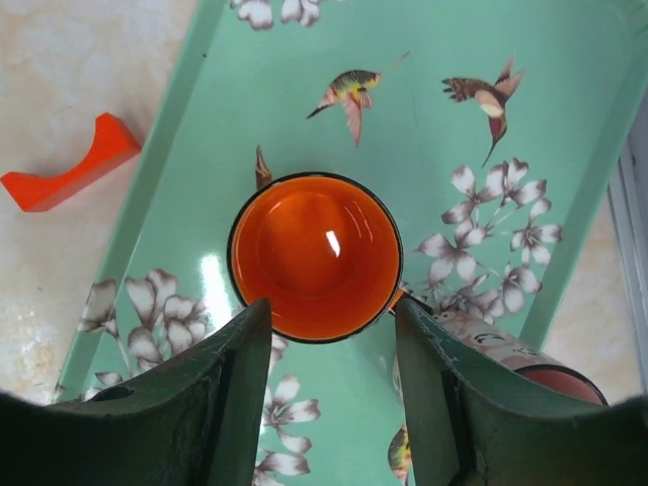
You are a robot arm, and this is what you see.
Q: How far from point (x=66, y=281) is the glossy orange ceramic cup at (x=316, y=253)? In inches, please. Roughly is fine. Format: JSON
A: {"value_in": 7}
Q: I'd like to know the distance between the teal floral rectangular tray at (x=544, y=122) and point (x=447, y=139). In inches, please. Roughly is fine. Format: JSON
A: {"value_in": 3}
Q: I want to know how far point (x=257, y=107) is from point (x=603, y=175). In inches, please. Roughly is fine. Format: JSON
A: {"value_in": 10}
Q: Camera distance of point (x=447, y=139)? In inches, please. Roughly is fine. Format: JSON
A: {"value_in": 12}
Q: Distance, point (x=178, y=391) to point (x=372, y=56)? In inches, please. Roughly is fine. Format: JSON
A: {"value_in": 11}
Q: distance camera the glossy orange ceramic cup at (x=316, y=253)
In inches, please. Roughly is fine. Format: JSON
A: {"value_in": 12}
